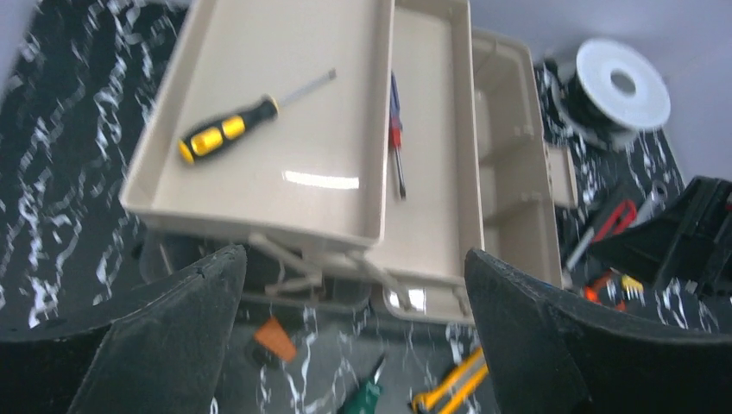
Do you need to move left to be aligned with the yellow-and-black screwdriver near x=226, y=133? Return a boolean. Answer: True
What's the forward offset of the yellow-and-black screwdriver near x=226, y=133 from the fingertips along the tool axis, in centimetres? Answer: 14.5 centimetres
